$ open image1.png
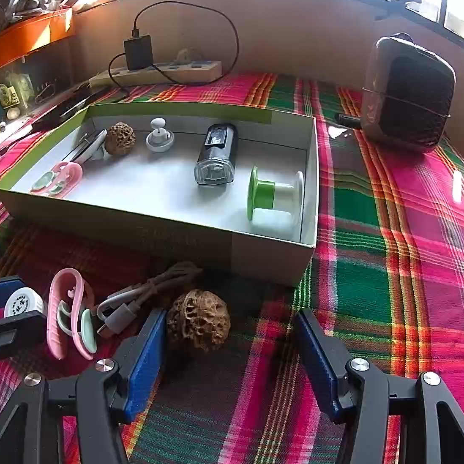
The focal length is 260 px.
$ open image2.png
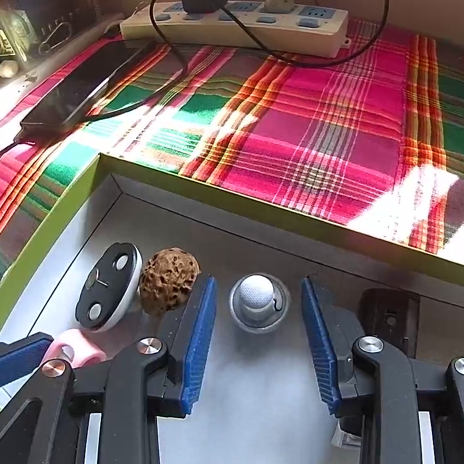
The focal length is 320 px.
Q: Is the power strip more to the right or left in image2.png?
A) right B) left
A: A
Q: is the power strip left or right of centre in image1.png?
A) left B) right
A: A
